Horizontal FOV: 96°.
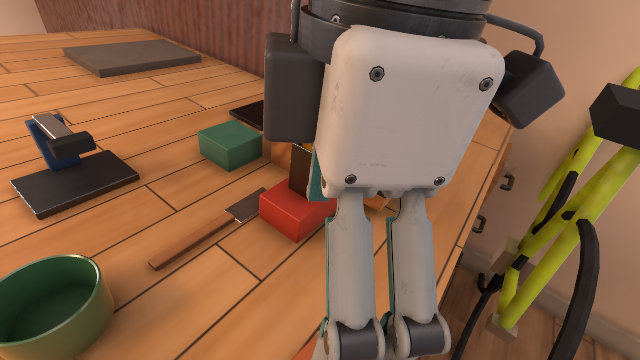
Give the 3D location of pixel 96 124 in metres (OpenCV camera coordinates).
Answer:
(-0.413, -0.103, 0.533)

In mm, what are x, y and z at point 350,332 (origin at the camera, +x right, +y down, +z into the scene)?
(11, 53, 101)

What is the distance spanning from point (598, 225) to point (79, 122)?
1472mm

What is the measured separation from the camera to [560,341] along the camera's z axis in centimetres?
44.8

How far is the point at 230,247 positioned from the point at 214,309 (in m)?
0.08

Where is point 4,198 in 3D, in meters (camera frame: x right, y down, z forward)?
(-0.403, 0.024, 0.368)

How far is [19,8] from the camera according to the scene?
67.98 inches

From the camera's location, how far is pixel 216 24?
86.5 centimetres

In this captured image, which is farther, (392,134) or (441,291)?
(441,291)

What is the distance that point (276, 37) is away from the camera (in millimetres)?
110

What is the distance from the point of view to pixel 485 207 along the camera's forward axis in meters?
1.17

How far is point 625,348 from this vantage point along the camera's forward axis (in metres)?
1.06

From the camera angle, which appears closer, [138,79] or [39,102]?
[39,102]

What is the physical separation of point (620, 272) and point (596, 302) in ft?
0.54

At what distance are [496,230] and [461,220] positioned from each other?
0.90m

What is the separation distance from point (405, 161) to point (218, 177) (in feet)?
1.34

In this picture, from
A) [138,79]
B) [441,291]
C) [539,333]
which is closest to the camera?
[441,291]

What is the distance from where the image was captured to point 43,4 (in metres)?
1.61

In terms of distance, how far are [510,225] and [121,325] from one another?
1286 mm

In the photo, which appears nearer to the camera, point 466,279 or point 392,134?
point 392,134

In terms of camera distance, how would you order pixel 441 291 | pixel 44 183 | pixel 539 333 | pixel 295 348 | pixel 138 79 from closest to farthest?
pixel 295 348 → pixel 441 291 → pixel 44 183 → pixel 138 79 → pixel 539 333

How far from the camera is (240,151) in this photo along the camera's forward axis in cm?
46.9

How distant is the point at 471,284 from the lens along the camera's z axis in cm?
124.4
